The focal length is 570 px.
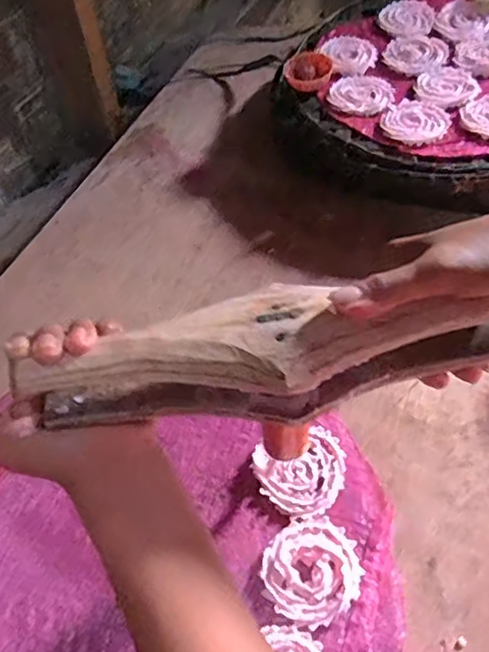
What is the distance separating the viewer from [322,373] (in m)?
0.31

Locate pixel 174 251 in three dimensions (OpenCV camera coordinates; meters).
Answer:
(-0.081, -0.088, 0.662)

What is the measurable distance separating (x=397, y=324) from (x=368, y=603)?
234 millimetres

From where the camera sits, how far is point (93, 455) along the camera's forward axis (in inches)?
13.52

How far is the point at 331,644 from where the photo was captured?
0.42 meters

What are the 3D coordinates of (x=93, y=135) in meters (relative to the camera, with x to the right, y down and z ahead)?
(-0.249, -0.314, 0.921)

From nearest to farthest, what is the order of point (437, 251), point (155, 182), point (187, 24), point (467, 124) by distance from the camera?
point (437, 251) → point (467, 124) → point (155, 182) → point (187, 24)

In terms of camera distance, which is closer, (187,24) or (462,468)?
(462,468)

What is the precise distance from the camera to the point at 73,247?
66.7cm

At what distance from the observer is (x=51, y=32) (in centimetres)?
81.1

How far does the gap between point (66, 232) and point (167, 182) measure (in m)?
0.15

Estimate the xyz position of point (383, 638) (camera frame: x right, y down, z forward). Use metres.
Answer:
(0.099, 0.220, 0.423)

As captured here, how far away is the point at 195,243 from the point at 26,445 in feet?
1.22

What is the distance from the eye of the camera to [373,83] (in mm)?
691

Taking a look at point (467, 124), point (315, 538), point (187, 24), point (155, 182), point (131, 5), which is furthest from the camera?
point (187, 24)

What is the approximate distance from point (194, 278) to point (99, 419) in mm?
314

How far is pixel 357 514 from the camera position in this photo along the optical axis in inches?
18.52

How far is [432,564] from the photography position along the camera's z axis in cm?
45.4

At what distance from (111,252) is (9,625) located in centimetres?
37.8

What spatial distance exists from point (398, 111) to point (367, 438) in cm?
38.1

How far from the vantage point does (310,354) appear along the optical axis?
1.017 ft

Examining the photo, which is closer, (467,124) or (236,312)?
(236,312)
